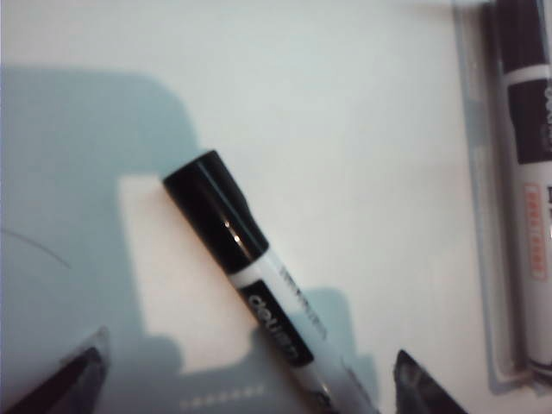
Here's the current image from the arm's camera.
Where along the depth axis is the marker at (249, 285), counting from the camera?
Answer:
0.106m.
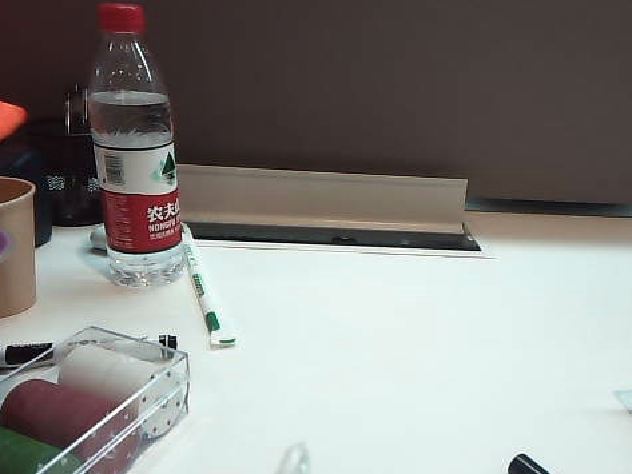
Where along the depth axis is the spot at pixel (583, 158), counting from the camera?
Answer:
0.741m.
